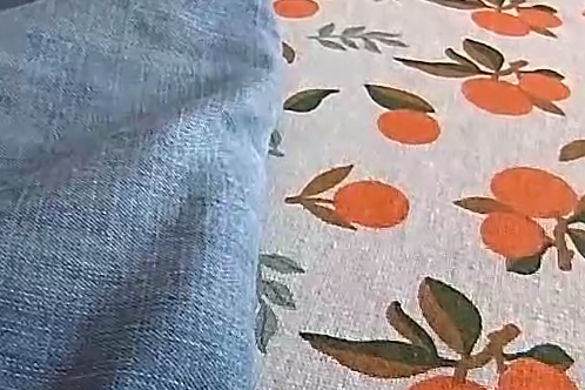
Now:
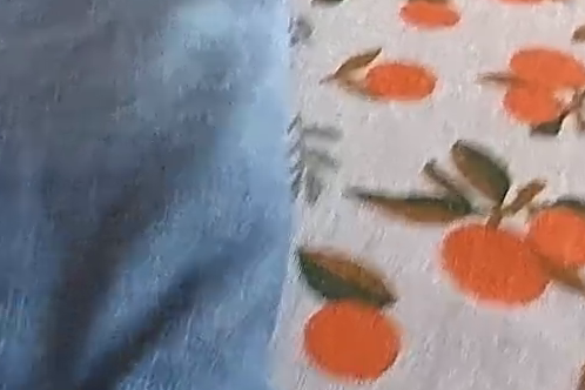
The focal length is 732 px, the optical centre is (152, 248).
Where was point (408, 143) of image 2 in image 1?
[374, 279]
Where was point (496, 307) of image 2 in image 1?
out of view
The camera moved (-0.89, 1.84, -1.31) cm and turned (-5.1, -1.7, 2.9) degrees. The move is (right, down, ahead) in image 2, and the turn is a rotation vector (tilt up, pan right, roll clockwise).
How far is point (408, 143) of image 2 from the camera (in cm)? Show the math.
In image 1: (374, 279)
Lens distortion: too large to triangulate
Depth ~ 20.0 cm
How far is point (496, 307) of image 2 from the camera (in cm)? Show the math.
In image 1: out of view, so can't triangulate
Depth ~ 15.9 cm
